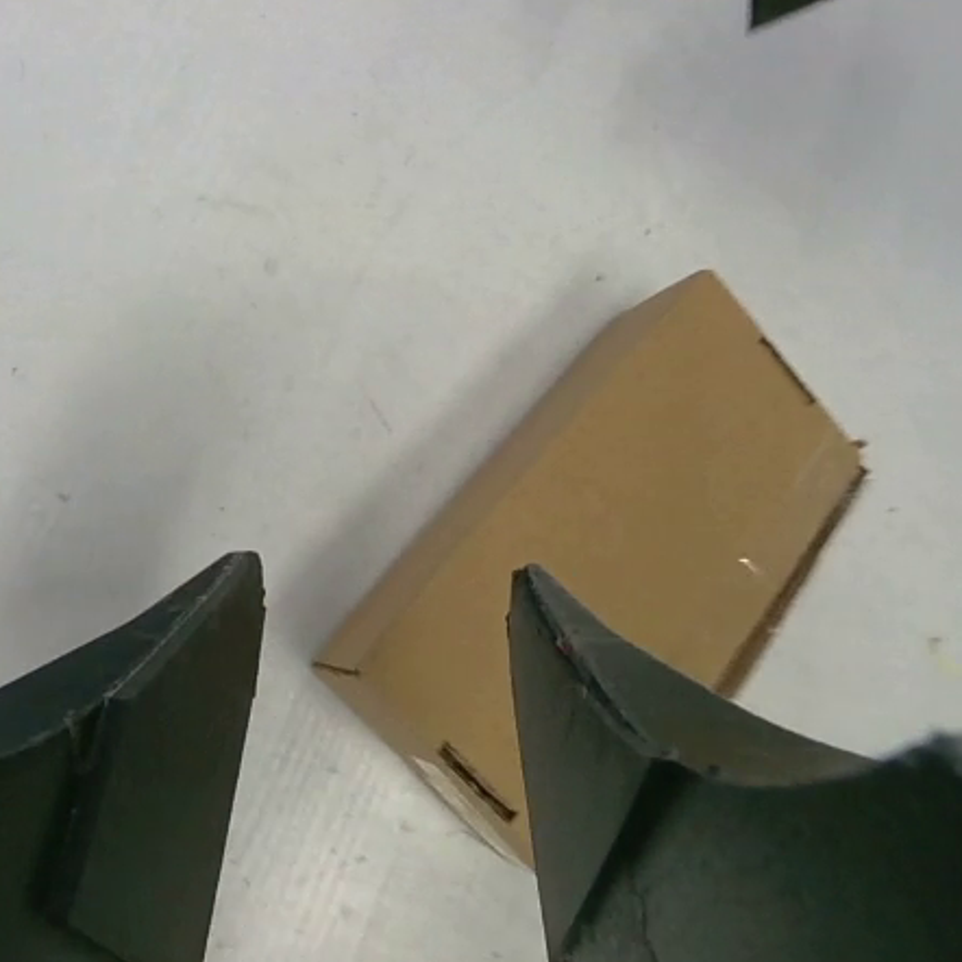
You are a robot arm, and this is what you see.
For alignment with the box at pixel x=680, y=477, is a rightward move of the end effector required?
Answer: yep
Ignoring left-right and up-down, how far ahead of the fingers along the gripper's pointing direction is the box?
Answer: approximately 88mm
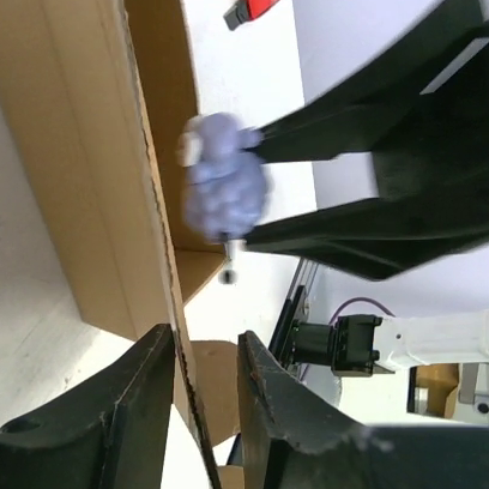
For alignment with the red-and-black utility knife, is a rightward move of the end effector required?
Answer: yep
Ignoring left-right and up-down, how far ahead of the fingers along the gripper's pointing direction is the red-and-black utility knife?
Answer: approximately 432mm
